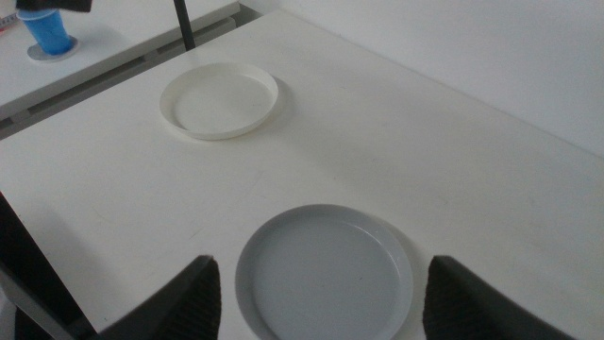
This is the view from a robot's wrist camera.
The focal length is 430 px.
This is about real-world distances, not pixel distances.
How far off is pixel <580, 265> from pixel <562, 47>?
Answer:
about 271 millimeters
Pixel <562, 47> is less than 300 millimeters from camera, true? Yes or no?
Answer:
no
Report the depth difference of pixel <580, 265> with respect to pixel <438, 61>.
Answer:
about -227 millimeters
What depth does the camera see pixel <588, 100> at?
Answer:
about 547 millimeters
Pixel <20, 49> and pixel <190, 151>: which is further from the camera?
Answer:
pixel <20, 49>
